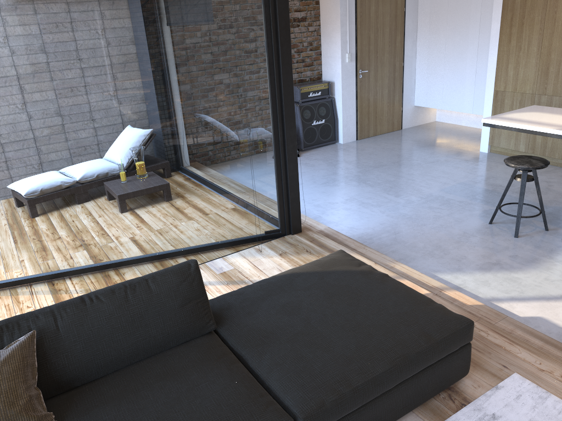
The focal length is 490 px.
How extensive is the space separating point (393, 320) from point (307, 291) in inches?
19.2

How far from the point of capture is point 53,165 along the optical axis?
3.43 m

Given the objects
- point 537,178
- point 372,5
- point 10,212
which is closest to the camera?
point 10,212

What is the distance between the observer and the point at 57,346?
1.96 m

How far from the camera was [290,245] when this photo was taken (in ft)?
12.9

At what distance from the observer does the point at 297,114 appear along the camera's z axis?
711 centimetres

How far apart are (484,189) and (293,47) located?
11.4ft

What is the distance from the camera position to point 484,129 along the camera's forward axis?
651 cm

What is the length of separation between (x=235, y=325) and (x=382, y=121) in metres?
6.16

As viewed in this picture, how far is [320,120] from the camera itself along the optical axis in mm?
7312

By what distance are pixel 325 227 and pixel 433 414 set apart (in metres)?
2.38

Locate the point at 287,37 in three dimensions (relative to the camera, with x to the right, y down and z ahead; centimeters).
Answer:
(5, -131, 353)

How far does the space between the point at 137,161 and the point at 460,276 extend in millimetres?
2569

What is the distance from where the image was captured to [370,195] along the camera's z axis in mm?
5403

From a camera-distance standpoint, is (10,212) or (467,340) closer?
(467,340)

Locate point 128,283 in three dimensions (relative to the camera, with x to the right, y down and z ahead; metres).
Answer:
(-0.67, 0.29, 2.14)

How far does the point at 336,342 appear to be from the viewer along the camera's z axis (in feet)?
7.06

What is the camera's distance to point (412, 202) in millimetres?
5124

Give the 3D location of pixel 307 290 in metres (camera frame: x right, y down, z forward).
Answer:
(0.14, 0.38, 2.56)

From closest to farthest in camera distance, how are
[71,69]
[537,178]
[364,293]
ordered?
[364,293] → [71,69] → [537,178]

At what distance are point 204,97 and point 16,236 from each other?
5.58 ft

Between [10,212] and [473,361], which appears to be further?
[10,212]

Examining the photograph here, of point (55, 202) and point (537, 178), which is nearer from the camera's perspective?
point (55, 202)
